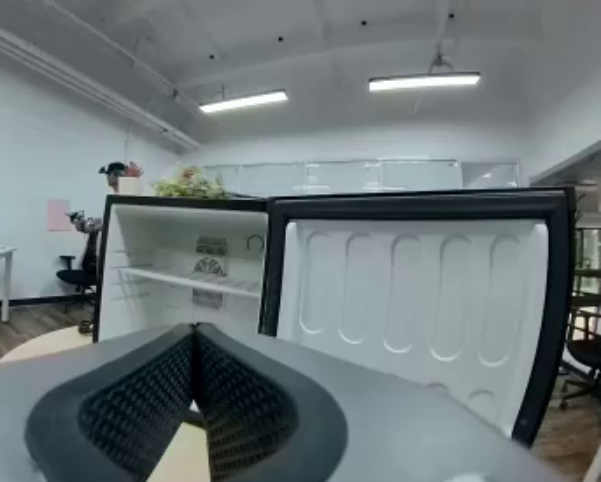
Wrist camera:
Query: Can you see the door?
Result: yes
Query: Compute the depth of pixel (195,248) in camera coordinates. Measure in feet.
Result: 2.3 ft
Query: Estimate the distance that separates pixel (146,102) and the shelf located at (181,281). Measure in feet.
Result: 13.6 ft
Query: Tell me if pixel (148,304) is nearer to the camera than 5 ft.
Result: yes
